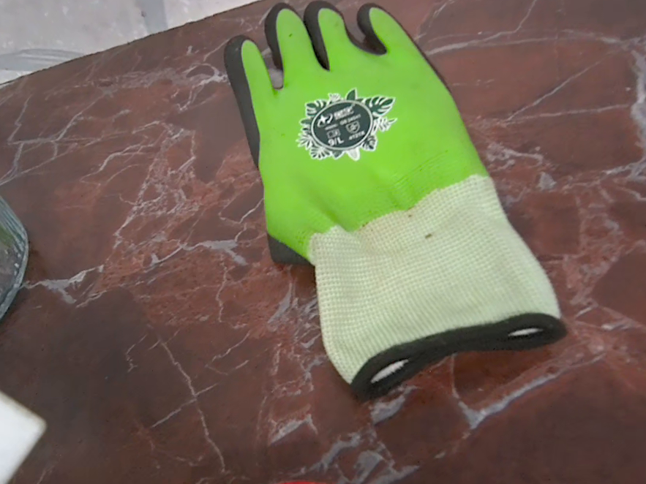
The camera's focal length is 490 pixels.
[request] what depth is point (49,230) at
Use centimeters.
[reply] 27.2 centimeters
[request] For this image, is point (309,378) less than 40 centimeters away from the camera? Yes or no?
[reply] Yes
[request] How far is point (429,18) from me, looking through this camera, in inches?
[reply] 12.2 inches
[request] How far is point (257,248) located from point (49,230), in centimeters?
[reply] 13.3 centimeters
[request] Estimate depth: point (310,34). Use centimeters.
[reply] 29.1 centimeters
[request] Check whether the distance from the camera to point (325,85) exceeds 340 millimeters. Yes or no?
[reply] No
